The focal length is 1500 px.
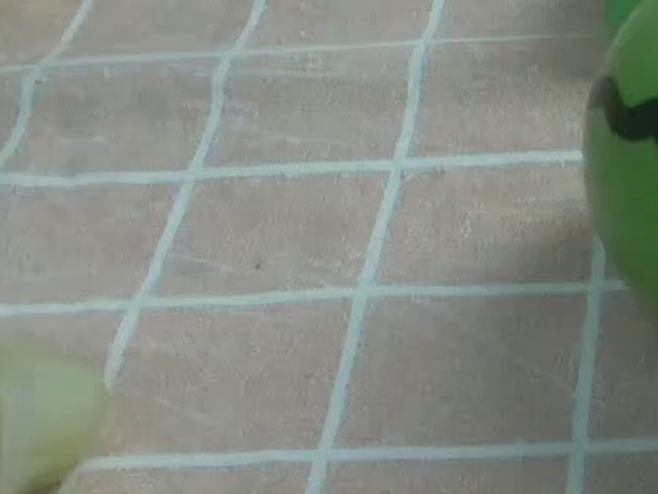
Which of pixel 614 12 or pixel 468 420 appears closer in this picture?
pixel 468 420

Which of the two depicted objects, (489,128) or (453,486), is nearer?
(453,486)

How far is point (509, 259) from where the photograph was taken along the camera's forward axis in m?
0.316

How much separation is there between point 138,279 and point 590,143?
0.397ft

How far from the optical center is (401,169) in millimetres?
344

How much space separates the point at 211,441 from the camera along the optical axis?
30.3cm

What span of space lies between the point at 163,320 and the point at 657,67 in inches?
5.24

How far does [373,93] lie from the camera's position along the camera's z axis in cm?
36.7

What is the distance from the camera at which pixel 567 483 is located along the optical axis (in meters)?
0.272

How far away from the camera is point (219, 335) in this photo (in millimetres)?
322

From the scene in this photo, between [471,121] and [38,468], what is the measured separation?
122 mm

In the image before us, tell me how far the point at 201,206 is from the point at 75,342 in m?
0.043

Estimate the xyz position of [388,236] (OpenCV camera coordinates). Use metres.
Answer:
(0.013, -0.002, 0.330)

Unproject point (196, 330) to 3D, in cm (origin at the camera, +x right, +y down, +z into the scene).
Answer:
(-2.7, 1.7, 32.6)

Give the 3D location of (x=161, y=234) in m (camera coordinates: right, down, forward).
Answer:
(-0.037, -0.003, 0.350)

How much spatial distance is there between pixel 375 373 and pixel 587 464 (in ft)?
0.164

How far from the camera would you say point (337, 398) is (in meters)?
0.301

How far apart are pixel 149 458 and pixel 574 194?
0.102 metres

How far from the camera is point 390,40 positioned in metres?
0.380

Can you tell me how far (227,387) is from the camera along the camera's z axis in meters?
0.312

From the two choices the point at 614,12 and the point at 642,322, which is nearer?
the point at 642,322
